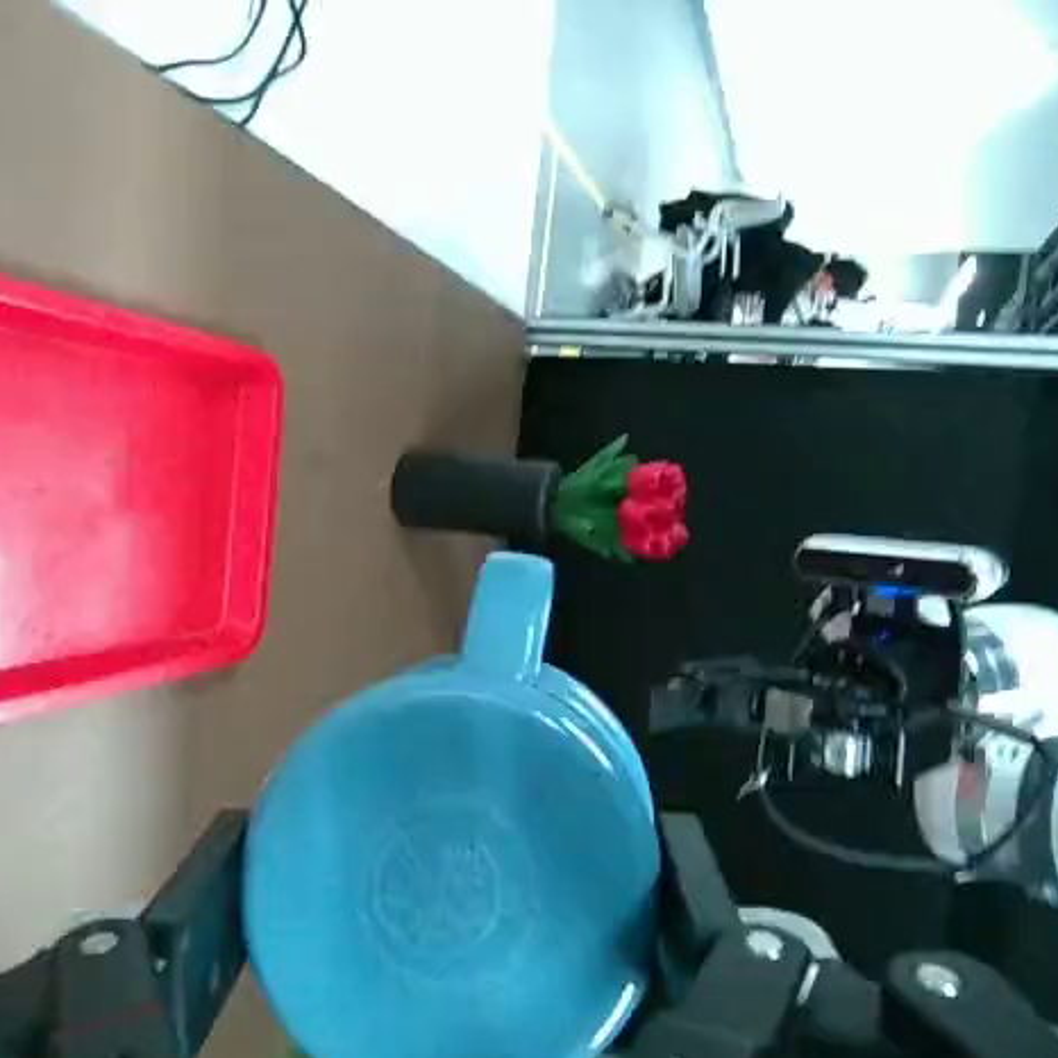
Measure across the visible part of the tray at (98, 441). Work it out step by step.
Physical size: about 26.2 cm
Edge pixels: (82, 698), (103, 304)
Size in the image = sqrt((103 - 82)^2 + (698 - 304)^2) = 395 px
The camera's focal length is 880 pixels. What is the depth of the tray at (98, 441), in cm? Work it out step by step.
Depth = focal length * physical size / size in the image = 880 * 26.2 / 395 = 58.4 cm
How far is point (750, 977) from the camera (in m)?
0.096
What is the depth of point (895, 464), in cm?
123.9
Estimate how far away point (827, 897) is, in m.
1.336
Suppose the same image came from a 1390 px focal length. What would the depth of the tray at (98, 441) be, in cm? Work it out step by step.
Depth = focal length * physical size / size in the image = 1390 * 26.2 / 395 = 92.2 cm
